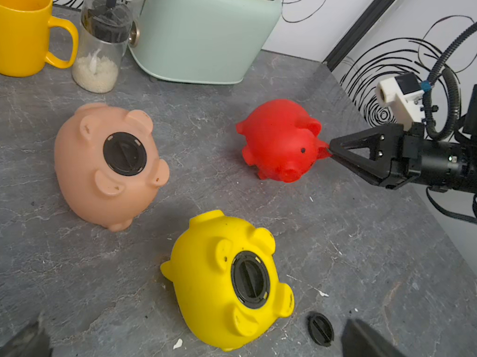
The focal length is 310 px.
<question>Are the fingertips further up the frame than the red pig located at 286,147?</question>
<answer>no</answer>
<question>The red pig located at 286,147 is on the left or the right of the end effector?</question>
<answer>right</answer>
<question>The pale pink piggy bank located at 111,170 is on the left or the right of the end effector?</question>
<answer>left</answer>
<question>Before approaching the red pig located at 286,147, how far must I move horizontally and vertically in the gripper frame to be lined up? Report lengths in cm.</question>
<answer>right: 12.7 / down: 9.9</answer>
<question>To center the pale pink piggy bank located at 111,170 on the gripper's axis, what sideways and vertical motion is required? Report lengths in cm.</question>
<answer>left: 7.6 / down: 5.4</answer>
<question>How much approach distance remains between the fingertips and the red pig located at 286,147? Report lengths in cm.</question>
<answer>33.0</answer>
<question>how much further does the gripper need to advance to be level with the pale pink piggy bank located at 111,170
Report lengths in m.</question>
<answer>0.188</answer>
